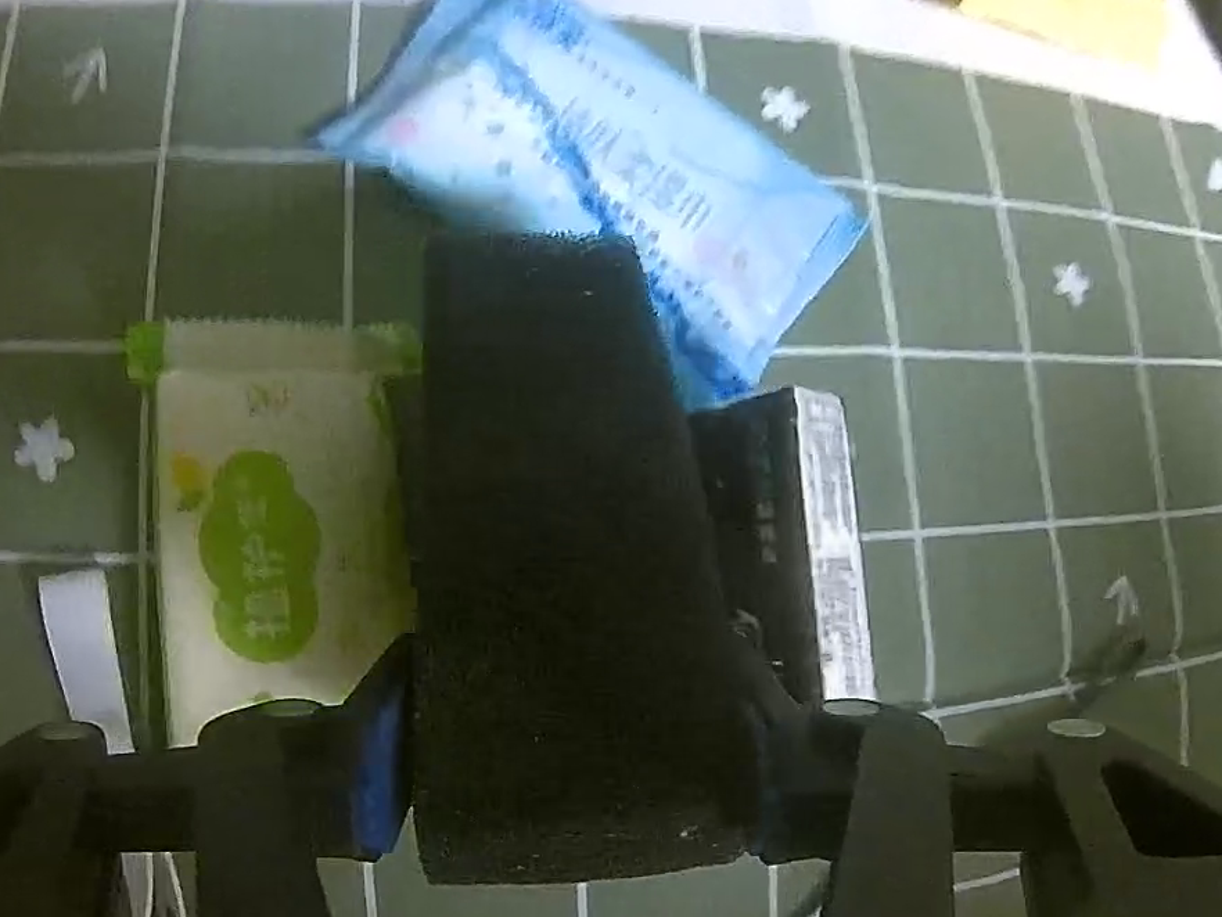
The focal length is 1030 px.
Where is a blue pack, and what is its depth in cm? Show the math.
Pixel: (524, 117)
Edge pixels: (407, 42), (794, 319)
Size in the image = sqrt((794 - 407)^2 + (319 - 42)^2) = 476 px
True size ≈ 12.2 cm
Depth = focal length * true size / size in the image = 1030 * 12.2 / 476 = 26.4 cm
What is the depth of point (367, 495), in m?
0.209
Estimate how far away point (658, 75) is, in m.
0.256
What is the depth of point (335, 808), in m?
0.091
